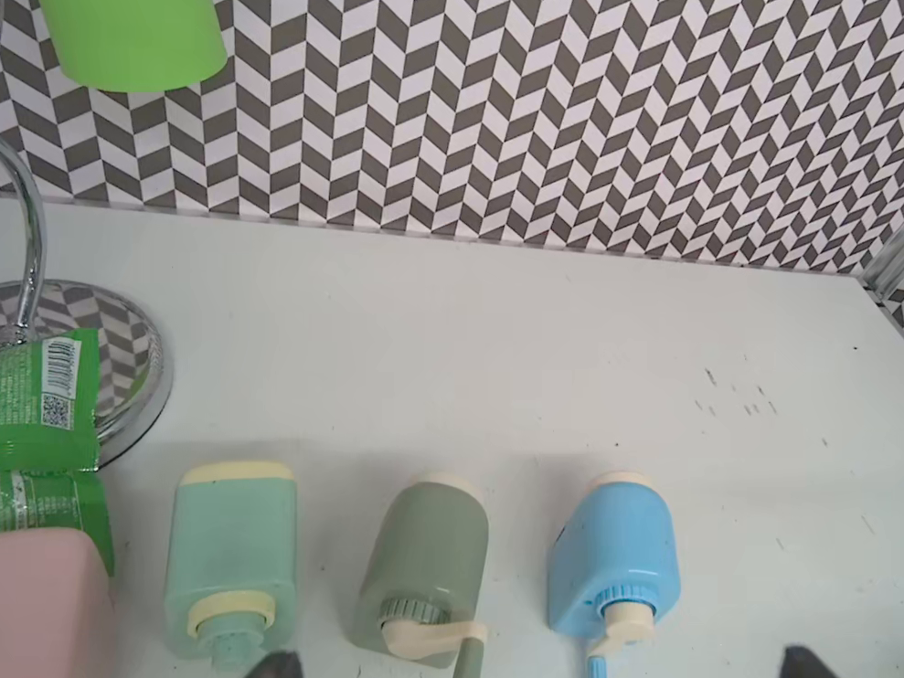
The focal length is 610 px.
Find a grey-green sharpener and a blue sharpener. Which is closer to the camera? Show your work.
Grey-green sharpener: at (423, 561), depth: about 29.3 cm
Blue sharpener: at (618, 554), depth: about 33.5 cm
Comparison: 29.3 < 33.5
Answer: grey-green sharpener
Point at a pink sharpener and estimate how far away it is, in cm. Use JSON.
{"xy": [3, 630], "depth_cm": 23.2}
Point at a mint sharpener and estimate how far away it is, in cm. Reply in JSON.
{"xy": [228, 561], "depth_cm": 27.1}
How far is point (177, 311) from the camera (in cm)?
45.0
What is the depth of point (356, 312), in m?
0.51
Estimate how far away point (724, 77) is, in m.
0.58
